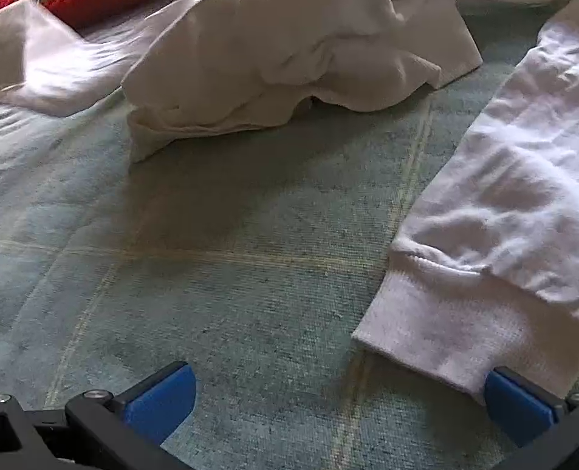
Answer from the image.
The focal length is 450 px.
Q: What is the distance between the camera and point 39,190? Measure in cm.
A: About 35.8 centimetres
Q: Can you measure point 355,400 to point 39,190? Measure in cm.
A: About 33.3 centimetres
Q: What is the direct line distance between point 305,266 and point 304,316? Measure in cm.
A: About 2.6 centimetres
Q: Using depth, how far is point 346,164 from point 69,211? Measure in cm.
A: About 21.1 centimetres
